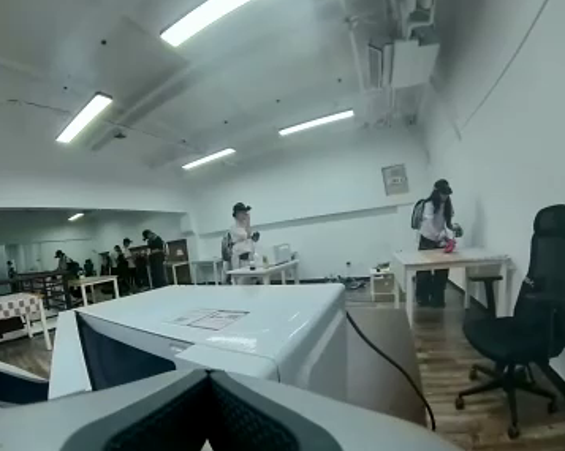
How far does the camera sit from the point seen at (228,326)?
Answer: roughly 0.8 feet
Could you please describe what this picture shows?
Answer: It shows a wide view of a white-walled room with long ceiling lights, where several people in dark caps stand around tables, with a large white object and part of a dark gripper in the foreground.
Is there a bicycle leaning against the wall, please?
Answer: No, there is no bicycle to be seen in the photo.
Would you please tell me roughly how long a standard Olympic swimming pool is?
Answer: About 50 metres.
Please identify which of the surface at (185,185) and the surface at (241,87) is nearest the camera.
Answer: the surface at (241,87)
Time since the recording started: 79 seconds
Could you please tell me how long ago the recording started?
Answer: The recording started 79 seconds ago.
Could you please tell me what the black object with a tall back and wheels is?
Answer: It is an office chair.
